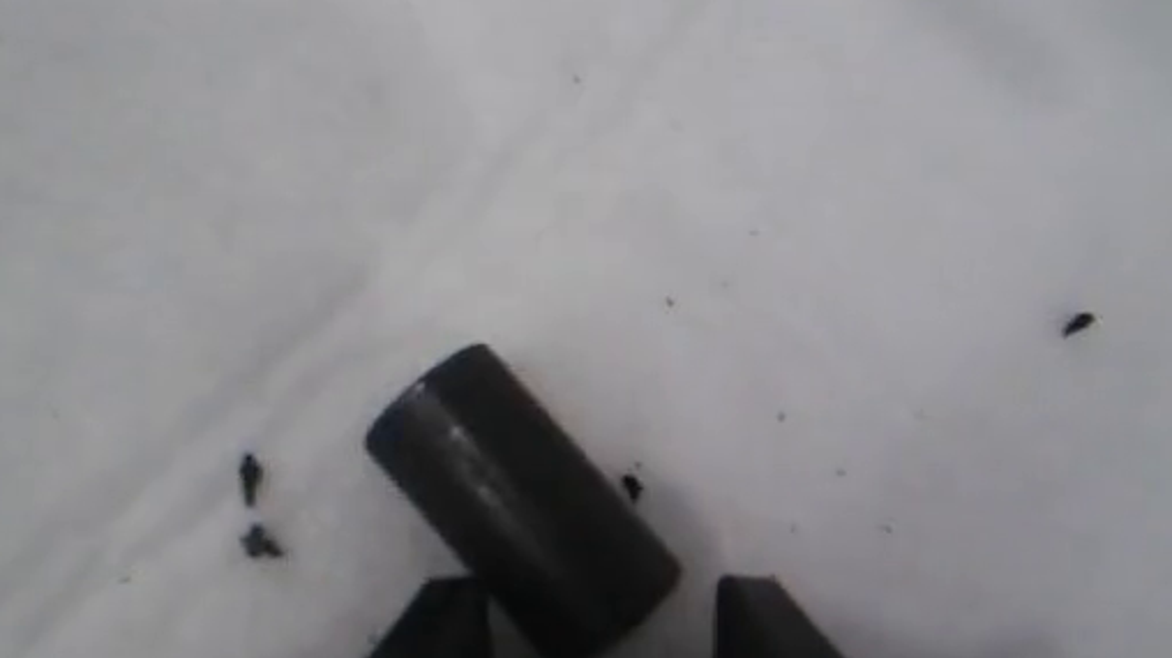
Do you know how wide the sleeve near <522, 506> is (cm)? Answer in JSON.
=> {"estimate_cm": 1.7}
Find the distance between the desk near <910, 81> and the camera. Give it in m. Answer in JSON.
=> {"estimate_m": 0.155}
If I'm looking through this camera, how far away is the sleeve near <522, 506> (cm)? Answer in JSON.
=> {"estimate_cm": 11.6}
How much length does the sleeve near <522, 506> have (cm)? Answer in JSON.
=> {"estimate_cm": 3.4}
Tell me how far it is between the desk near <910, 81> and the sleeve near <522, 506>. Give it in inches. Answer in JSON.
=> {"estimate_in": 3.2}
